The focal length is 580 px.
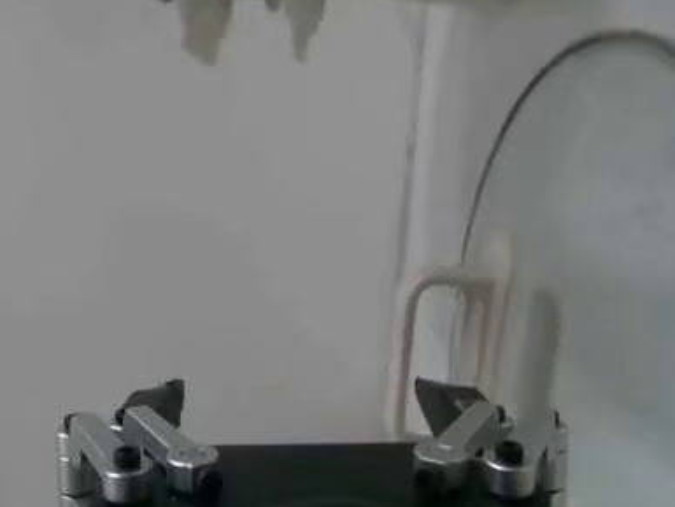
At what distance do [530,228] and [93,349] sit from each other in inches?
21.45

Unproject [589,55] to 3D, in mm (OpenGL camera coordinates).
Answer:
(111, 88, -269)

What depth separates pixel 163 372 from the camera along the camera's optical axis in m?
0.672

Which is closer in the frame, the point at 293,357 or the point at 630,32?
the point at 630,32

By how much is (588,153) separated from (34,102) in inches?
23.88

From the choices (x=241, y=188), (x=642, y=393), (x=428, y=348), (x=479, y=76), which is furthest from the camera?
(x=241, y=188)

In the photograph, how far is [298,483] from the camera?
0.155 m

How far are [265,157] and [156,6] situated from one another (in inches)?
8.22

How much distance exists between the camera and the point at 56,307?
0.659 meters

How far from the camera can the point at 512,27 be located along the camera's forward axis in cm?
37.2

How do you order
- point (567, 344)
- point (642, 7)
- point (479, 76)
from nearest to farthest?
point (642, 7) → point (567, 344) → point (479, 76)

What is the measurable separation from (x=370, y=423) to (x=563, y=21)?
507mm

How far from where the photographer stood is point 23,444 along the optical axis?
26.55 inches

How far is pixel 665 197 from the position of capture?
209mm

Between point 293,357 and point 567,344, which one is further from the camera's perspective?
point 293,357

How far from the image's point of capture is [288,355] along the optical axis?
0.677 metres

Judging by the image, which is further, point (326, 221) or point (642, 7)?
point (326, 221)

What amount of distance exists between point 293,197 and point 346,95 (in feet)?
0.418

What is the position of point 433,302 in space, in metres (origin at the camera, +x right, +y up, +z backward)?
(0.080, -0.042, -0.501)

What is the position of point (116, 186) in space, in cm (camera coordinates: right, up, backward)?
(-25.8, 7.8, -64.8)

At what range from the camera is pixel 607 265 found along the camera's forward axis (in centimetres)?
24.0

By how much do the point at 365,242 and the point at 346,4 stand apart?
0.869ft

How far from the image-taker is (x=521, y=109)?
1.131 ft
